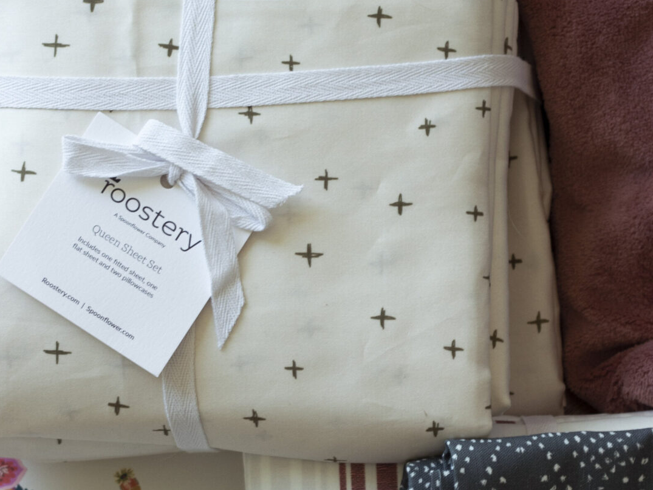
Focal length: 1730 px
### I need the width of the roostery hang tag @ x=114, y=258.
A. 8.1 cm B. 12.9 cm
A. 8.1 cm

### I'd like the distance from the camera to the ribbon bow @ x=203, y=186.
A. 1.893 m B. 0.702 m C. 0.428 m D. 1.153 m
B. 0.702 m

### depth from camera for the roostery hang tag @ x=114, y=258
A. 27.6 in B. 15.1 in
A. 27.6 in

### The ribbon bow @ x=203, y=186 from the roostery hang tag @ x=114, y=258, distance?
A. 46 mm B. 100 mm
A. 46 mm

